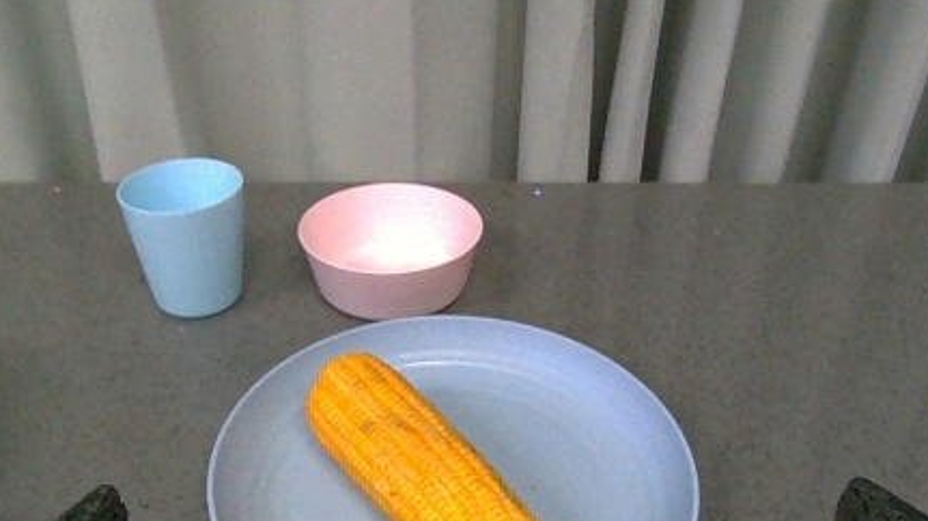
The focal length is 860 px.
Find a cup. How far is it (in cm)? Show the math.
Pixel: (156, 201)
Opposite edges: (179, 160), (179, 315)
Apparent span = 315 - 160 = 155 px
Real span ~ 10.1 cm
Depth = focal length * real span / apparent span = 860 * 10.1 / 155 = 56.0 cm
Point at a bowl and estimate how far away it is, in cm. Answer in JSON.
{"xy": [390, 244], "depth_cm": 60.2}
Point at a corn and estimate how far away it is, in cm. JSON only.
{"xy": [399, 448], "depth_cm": 38.0}
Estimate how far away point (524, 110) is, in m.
0.689
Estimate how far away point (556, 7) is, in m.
0.628
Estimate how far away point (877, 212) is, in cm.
67.5
